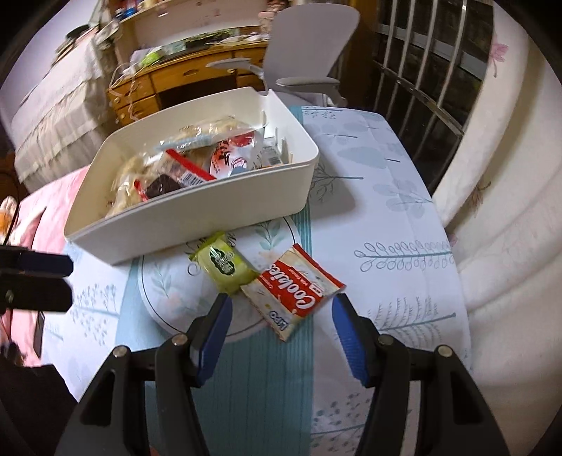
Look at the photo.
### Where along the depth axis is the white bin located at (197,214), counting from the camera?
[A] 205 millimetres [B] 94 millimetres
[A]

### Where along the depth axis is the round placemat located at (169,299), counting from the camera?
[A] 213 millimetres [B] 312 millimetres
[A]

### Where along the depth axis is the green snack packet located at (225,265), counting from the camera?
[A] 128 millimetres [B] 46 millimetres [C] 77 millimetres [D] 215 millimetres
[D]

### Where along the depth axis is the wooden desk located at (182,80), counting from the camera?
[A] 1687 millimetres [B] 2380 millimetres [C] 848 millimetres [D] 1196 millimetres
[C]

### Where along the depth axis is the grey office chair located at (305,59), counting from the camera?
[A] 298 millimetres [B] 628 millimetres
[B]

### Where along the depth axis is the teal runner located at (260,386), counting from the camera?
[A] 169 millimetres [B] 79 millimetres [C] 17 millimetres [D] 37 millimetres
[A]

